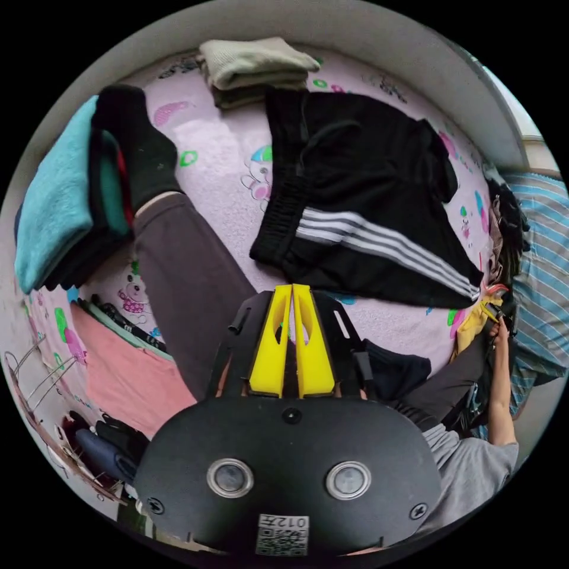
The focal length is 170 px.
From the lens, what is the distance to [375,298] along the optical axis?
338 mm

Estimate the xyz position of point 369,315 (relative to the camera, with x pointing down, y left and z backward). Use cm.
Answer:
(5.7, -18.4, -34.3)

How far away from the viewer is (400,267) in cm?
33.2

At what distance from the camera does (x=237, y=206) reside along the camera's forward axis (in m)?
0.259

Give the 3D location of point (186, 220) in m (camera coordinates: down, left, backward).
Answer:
(-0.085, 0.125, -0.174)

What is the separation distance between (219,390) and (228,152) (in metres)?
0.353

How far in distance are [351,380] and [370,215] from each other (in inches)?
12.93

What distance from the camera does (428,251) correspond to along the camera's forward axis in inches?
13.51

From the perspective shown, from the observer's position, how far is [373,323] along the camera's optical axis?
0.350 m

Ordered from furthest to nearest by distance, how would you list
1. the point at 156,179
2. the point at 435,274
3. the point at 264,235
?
the point at 435,274 → the point at 264,235 → the point at 156,179

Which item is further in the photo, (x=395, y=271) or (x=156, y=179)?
(x=395, y=271)

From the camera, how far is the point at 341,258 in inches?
11.68

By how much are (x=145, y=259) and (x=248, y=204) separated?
0.606 feet

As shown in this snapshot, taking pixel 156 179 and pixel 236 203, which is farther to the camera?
pixel 236 203

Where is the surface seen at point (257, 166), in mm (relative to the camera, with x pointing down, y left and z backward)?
(-222, 53, -249)

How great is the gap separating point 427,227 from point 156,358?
684 millimetres

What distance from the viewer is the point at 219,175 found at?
0.242 m

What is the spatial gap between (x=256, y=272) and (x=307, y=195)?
0.160 m

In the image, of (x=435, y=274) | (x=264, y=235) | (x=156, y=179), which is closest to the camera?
(x=156, y=179)

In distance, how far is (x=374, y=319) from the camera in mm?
348

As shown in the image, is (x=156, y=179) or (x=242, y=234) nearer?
(x=156, y=179)

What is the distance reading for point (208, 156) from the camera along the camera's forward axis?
23.0 cm

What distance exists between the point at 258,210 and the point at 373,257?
244mm
